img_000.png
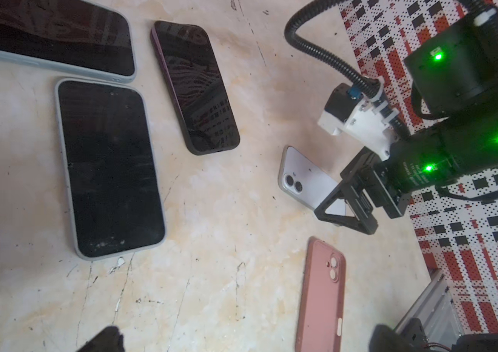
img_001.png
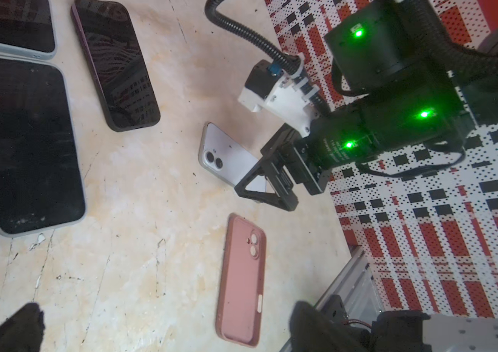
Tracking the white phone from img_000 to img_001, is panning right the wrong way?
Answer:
yes
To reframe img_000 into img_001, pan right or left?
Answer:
right
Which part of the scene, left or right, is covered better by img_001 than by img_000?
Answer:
right
